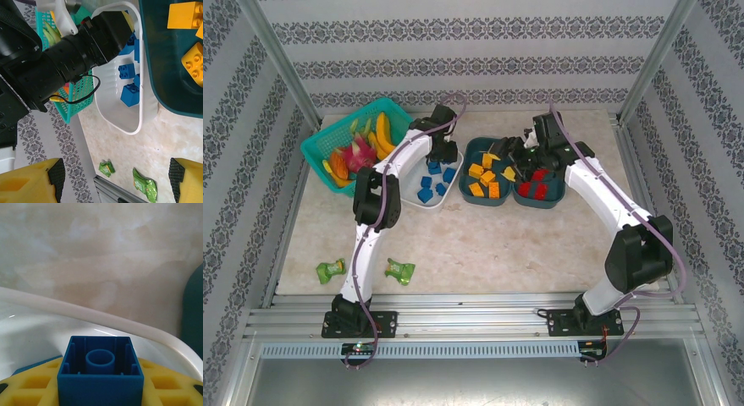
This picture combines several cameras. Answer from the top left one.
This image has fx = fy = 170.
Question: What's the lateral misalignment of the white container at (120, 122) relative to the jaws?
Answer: 1.1 cm right

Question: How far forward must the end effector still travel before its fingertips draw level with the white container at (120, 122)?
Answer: about 25.9 cm

